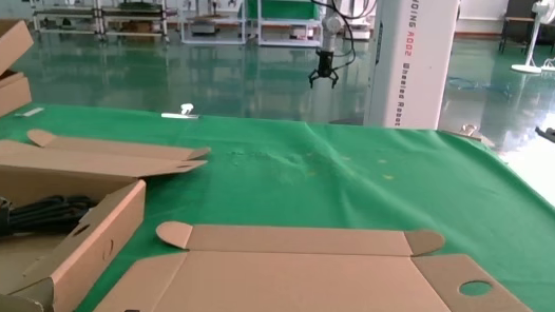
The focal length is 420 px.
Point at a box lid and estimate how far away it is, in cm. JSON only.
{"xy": [291, 294], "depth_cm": 33.0}
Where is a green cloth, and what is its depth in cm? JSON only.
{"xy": [356, 184], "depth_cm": 55.3}
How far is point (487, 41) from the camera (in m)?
4.925
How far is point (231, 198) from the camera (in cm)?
50.9
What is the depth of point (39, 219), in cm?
40.5
